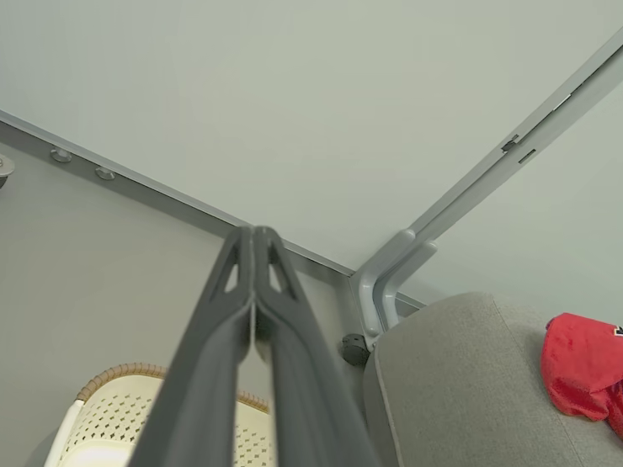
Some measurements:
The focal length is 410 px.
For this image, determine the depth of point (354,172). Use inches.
30.9 inches.
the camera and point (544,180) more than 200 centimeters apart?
No.
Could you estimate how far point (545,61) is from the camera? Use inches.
27.5 inches.
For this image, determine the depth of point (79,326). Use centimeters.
54.8 centimeters.
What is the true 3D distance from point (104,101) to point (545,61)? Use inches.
27.7 inches.
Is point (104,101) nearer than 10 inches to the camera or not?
No.
